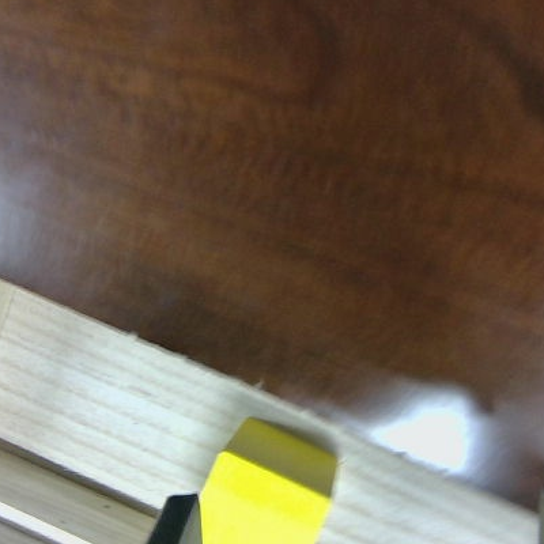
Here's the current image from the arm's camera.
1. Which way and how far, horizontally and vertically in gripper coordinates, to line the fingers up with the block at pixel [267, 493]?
Move 3.4 centimetres left and 4.1 centimetres down.
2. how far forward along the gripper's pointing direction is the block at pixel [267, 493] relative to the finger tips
Around 10.1 centimetres forward.
